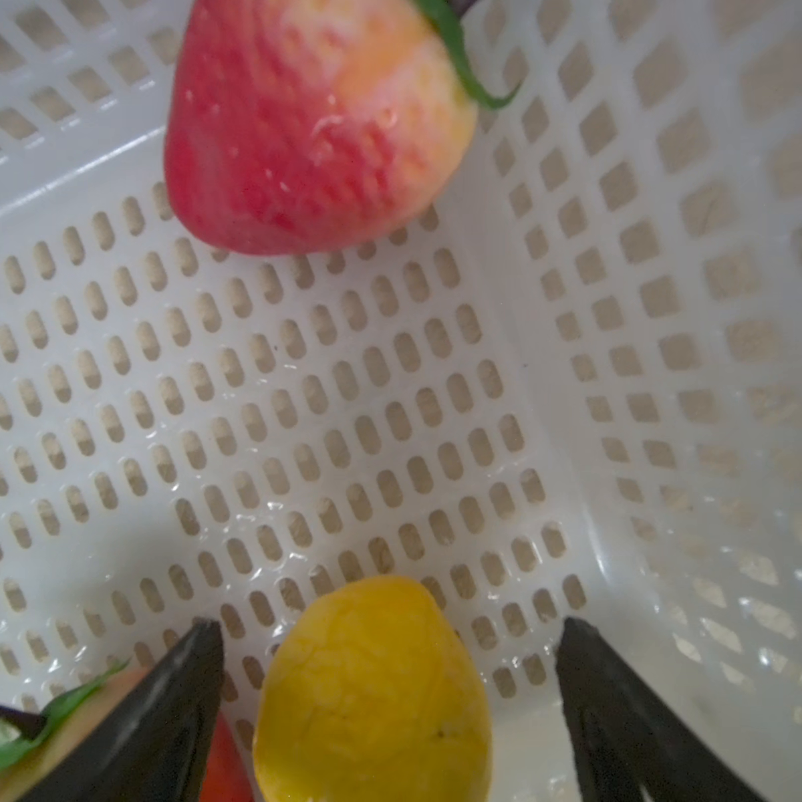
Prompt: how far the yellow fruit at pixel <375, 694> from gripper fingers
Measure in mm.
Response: ~14 millimeters

